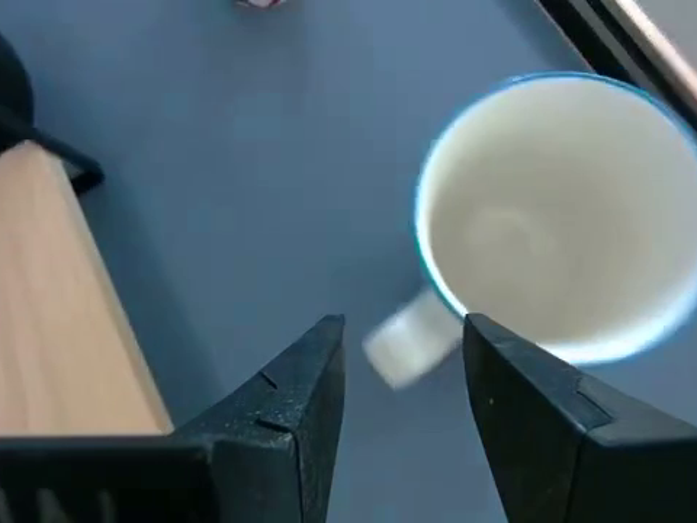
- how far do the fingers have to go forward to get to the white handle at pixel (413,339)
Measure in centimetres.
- 5.0 centimetres.
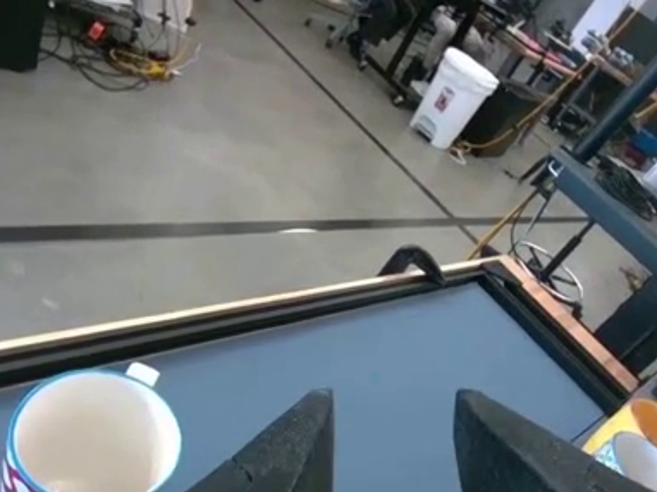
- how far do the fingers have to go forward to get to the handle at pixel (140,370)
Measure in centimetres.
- 20.0 centimetres.
